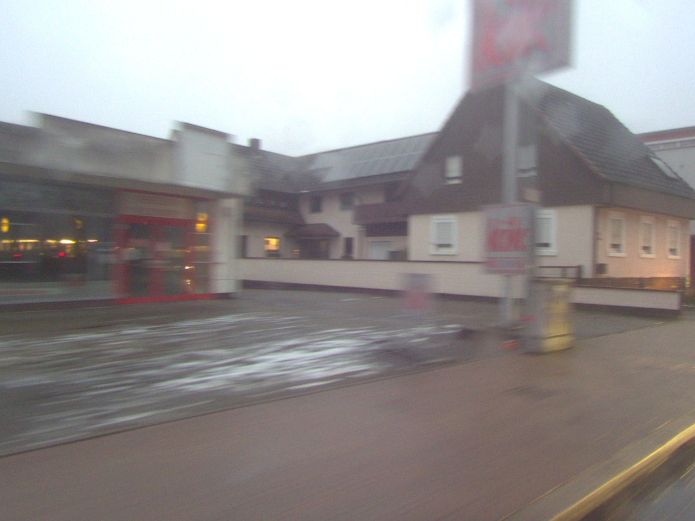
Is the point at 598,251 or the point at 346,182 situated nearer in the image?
the point at 598,251

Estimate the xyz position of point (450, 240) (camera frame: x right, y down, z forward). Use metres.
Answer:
(4.40, -0.82, 19.95)

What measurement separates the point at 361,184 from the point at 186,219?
562 inches

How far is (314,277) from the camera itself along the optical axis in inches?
811

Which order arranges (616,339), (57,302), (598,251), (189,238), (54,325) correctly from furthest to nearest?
(598,251) → (189,238) → (57,302) → (54,325) → (616,339)

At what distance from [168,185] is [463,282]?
9693 millimetres

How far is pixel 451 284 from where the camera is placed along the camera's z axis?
633 inches

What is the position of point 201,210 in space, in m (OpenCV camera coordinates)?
(-5.04, -1.68, 16.34)

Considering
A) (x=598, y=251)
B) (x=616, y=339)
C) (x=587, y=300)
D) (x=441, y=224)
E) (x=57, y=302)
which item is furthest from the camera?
(x=441, y=224)

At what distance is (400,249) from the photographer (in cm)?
2205

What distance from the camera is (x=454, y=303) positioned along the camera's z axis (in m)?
14.0

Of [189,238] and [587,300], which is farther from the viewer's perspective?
[189,238]

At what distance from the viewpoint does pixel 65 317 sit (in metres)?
10.7

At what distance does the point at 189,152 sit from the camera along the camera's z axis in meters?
12.3

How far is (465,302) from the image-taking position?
1428 centimetres

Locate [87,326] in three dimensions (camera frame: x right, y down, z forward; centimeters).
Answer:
(-530, 129, 975)

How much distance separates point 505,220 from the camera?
8.49 meters

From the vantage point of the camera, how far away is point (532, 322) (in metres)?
7.01

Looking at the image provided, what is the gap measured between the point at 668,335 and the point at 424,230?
40.7 feet

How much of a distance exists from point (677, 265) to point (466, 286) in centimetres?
1116

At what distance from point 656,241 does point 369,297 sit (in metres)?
12.2

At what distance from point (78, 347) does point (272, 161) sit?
92.4ft
